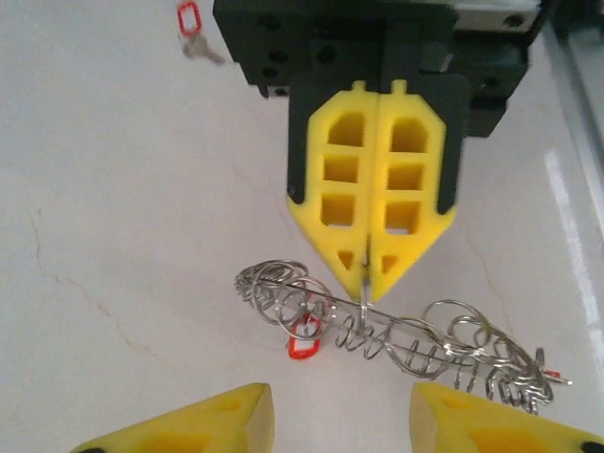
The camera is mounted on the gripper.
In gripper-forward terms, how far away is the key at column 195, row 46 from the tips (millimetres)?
382 mm forward.
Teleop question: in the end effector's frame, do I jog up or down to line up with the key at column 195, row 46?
Shift up.
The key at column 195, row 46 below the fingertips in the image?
No.
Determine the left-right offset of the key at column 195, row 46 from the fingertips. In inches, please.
My estimate is 5.6 in left.
